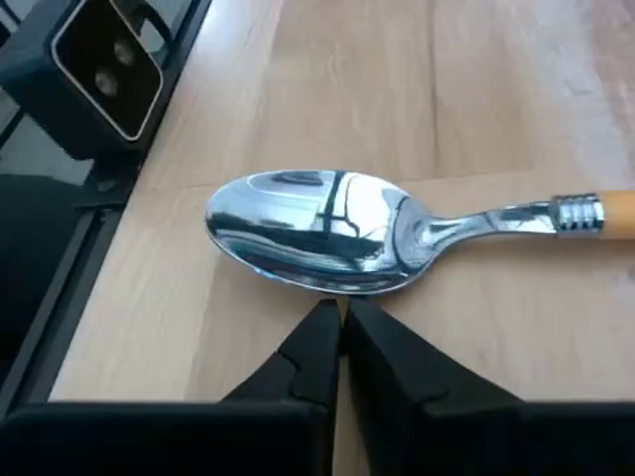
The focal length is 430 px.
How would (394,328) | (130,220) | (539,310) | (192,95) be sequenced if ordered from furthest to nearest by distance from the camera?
(192,95) > (130,220) > (539,310) > (394,328)

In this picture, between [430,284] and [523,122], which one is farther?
[523,122]

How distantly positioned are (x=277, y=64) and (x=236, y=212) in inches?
3.80

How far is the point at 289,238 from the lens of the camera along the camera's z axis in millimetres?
113

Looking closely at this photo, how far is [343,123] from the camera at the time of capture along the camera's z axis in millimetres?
156

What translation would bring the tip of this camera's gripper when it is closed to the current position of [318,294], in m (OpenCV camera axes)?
(-0.005, -0.003, 0.010)

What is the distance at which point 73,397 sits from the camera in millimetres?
117

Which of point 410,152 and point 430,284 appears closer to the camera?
point 430,284

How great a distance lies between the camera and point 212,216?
118mm

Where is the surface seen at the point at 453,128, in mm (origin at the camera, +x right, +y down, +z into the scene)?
(45, -36, 144)

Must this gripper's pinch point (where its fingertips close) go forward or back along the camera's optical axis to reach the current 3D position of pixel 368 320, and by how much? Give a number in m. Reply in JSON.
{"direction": "back", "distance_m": 0.019}

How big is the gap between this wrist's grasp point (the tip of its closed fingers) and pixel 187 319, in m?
0.046

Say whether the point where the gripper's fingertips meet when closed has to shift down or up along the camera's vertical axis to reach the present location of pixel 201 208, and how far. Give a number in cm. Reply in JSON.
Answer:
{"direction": "up", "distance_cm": 2.9}

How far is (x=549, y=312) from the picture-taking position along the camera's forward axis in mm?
105

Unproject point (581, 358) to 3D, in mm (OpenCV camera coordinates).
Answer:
(59, 27, 98)

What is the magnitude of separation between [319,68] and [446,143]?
0.068 meters

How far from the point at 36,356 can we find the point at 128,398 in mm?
40

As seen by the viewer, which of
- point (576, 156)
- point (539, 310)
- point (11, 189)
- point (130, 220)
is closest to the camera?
point (539, 310)

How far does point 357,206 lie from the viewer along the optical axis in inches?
4.60

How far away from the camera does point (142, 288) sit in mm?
133

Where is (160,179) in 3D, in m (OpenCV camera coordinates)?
(-0.060, -0.022, 0.160)

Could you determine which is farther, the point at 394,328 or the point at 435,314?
the point at 435,314

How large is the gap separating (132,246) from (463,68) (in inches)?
5.32

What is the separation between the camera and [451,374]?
66 mm

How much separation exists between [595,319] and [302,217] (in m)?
0.075

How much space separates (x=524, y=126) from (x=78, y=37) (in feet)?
0.483

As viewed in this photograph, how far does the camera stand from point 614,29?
154 millimetres
